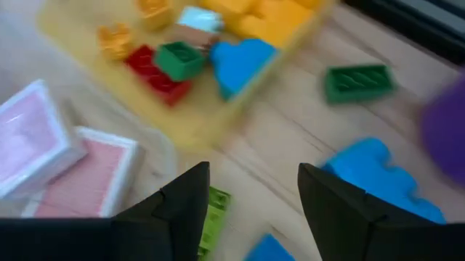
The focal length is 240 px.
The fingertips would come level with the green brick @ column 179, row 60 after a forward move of 12.8 centimetres.
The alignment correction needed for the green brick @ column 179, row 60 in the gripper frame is 5.9 centimetres left and 4.1 centimetres up.
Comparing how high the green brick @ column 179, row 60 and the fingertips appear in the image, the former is higher.
